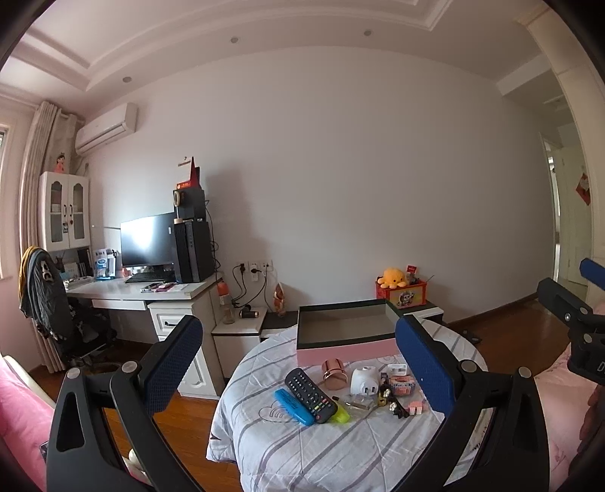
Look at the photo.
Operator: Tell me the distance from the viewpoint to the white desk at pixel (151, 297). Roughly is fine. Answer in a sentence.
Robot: The white desk at pixel (151, 297) has a depth from the camera of 1079 millimeters.
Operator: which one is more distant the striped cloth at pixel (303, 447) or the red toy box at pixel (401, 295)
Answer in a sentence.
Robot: Of the striped cloth at pixel (303, 447) and the red toy box at pixel (401, 295), the more remote from the camera is the red toy box.
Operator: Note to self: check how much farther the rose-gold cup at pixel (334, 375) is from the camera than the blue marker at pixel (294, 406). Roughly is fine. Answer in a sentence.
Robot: From the camera, the rose-gold cup at pixel (334, 375) is more distant than the blue marker at pixel (294, 406) by 53 millimeters.
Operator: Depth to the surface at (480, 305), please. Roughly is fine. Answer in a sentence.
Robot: The photo places the surface at (480, 305) at a depth of 1637 millimeters.
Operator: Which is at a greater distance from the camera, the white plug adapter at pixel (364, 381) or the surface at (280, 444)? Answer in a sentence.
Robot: Of the white plug adapter at pixel (364, 381) and the surface at (280, 444), the one sitting further away is the white plug adapter at pixel (364, 381).
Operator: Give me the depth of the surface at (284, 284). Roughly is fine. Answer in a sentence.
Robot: The depth of the surface at (284, 284) is 1618 millimeters.
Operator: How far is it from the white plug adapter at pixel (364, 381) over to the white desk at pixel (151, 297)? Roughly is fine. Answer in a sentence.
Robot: The straight-line distance between the white plug adapter at pixel (364, 381) and the white desk at pixel (151, 297) is 1175 millimeters.
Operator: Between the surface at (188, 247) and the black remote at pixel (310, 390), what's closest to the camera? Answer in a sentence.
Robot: Comparing how far the surface at (188, 247) and the black remote at pixel (310, 390) are from the camera, the nearer is the black remote at pixel (310, 390).
